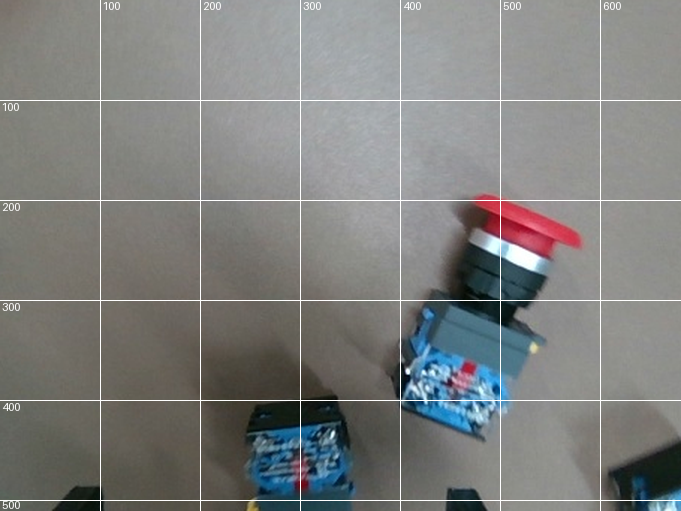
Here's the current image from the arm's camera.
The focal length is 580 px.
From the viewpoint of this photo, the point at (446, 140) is 213 mm away.
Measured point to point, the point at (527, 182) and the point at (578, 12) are 61 mm apart.
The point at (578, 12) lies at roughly 211 mm from the camera.
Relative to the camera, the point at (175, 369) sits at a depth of 216 mm.
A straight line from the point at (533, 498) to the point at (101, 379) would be 175 mm long.
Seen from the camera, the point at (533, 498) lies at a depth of 229 mm.
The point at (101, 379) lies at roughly 215 mm from the camera.
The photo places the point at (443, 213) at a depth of 216 mm.
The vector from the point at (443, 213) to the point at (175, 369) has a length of 116 mm.
